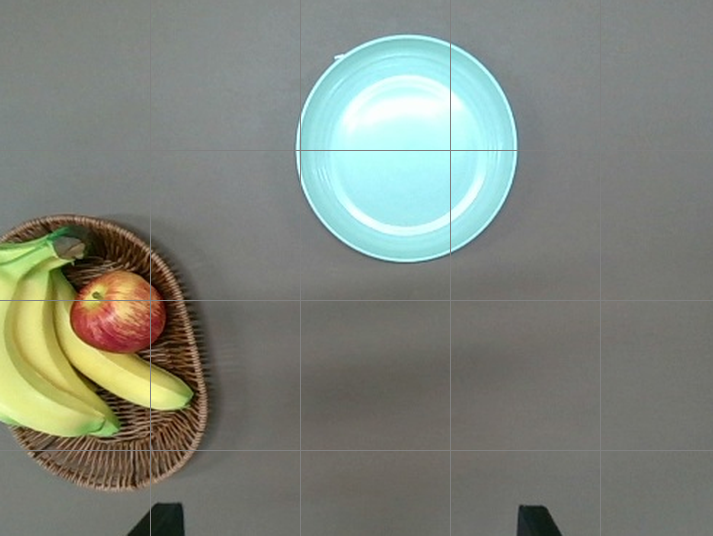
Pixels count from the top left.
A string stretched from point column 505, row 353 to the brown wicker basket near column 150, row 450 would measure 15 inches.
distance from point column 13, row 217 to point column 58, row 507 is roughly 12 inches
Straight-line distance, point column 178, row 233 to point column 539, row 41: 15 inches.
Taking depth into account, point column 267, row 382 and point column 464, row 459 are 9 inches apart.
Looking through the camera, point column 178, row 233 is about 22 inches away.
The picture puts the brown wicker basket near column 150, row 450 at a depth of 23 inches.
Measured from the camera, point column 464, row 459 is 23 inches away.
